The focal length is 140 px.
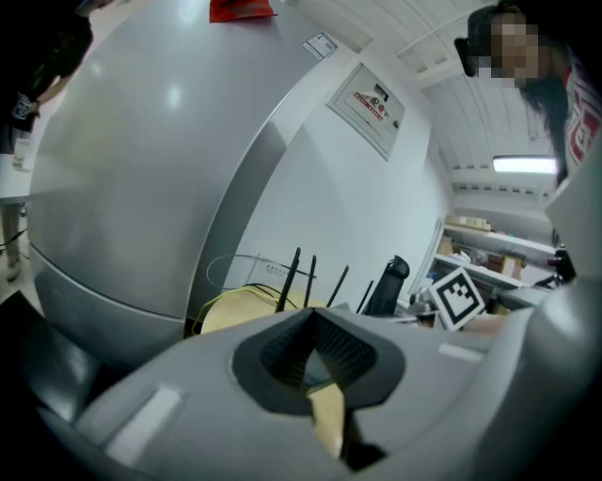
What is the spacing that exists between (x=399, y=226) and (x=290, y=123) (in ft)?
3.002

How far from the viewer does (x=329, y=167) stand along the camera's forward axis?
1.958 feet

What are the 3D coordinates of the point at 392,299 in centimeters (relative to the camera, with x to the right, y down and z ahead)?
(76.6, 52.8, 104.8)

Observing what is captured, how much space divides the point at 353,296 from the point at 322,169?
73.7cm

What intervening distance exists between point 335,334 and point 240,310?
1.125ft

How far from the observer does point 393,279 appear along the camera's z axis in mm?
1033

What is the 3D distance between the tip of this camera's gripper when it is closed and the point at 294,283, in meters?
0.547

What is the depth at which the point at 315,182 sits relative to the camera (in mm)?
591

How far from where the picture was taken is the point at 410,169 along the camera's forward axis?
771 mm

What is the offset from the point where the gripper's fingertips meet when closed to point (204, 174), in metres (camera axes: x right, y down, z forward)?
(-0.173, -0.160, 0.087)

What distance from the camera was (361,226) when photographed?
0.720 m

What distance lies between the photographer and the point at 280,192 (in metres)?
0.553

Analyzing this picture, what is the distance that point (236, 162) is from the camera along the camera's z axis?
21.8 cm

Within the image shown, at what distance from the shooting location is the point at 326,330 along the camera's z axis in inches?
3.29

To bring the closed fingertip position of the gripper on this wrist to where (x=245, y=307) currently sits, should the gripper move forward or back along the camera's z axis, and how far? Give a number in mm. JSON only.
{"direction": "forward", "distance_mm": 243}

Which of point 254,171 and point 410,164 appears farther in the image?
point 410,164

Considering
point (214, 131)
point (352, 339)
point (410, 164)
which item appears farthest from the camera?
point (410, 164)

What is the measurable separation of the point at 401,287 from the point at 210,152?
1509 mm

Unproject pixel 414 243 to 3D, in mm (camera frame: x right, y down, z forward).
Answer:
(1164, 60, 1271)

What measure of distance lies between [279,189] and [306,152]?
19.9 cm

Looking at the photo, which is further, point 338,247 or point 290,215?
point 338,247

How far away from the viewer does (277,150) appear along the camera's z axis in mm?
668

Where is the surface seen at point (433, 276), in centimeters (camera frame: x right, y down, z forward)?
(148.8, 44.5, 126.4)

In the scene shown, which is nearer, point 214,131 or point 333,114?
point 214,131

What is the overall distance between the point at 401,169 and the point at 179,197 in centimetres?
105.9

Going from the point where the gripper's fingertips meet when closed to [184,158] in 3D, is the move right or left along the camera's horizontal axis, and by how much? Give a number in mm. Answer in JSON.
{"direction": "left", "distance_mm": 200}

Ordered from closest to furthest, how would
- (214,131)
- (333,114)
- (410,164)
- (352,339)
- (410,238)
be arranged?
1. (352,339)
2. (214,131)
3. (333,114)
4. (410,164)
5. (410,238)
